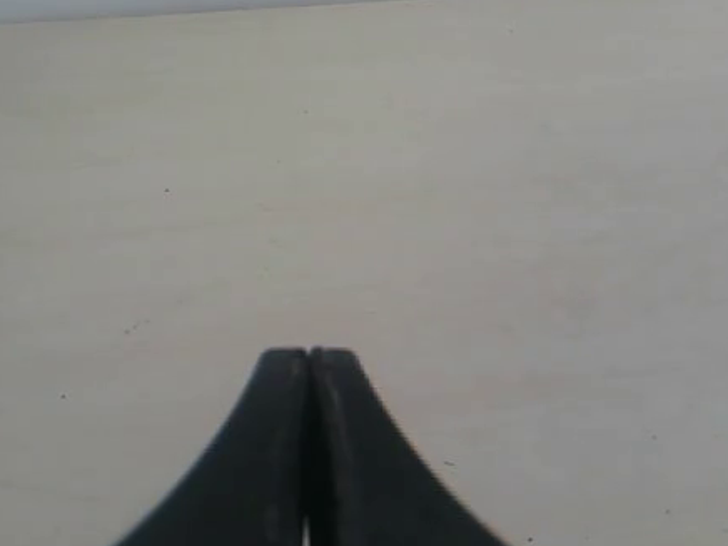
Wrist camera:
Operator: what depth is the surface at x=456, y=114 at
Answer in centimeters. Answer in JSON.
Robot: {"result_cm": 52.8}
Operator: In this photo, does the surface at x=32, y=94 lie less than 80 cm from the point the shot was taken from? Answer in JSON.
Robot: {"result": true}
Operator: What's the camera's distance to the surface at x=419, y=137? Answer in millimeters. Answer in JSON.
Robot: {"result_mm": 505}
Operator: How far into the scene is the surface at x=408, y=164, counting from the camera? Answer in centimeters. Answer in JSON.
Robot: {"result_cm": 48.2}
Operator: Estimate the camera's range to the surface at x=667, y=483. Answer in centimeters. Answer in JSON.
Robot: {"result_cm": 32.6}
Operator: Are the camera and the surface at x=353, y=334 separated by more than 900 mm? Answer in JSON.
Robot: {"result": false}
